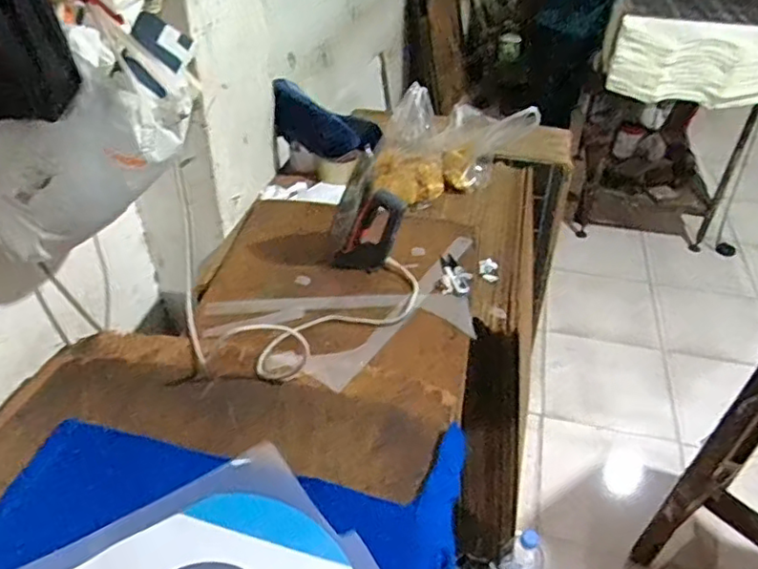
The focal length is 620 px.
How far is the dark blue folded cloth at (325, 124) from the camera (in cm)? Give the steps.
Edges: (272, 86), (380, 140)
True size ≈ 26.6 cm
Size in pixels = sqrt((380 - 272)^2 + (140 - 86)^2) = 121 px
Distance from the camera = focal length * true size / size in pixels = 620 * 26.6 / 121 = 136.3 cm
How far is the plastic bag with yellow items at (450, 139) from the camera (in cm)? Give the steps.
Edges: (386, 123), (540, 123)
True size ≈ 33.0 cm
Size in pixels = 540 - 386 = 154 px
Distance from the camera = focal length * true size / size in pixels = 620 * 33.0 / 154 = 132.9 cm
